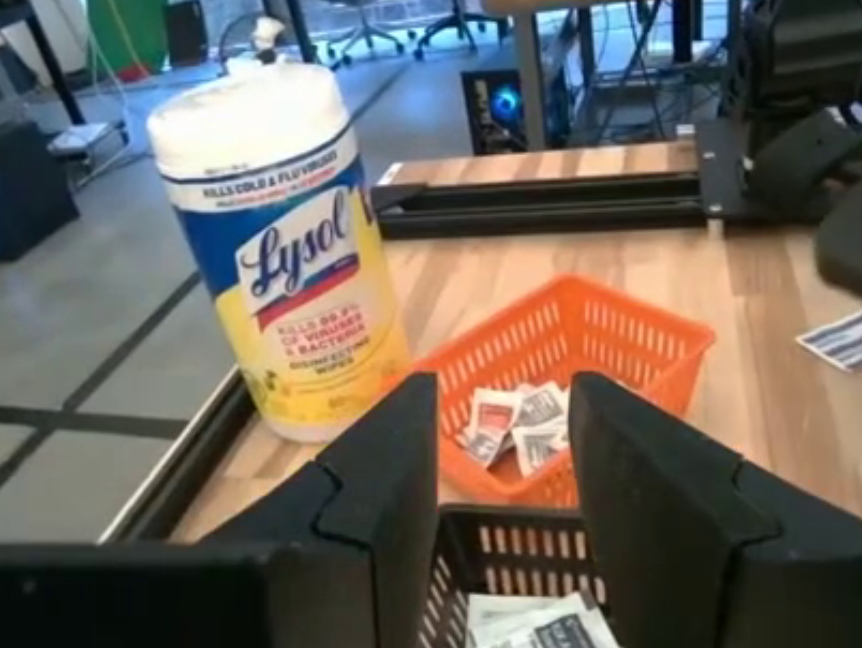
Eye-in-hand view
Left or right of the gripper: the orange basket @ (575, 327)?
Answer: Right
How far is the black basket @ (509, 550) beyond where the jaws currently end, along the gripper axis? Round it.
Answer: Approx. 15 cm
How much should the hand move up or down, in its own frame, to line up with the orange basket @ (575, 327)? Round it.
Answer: Down 13 cm
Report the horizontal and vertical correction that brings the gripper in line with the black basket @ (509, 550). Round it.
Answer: Right 2 cm and down 16 cm
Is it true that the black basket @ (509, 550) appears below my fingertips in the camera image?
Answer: Yes
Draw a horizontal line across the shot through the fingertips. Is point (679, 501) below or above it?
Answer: Below
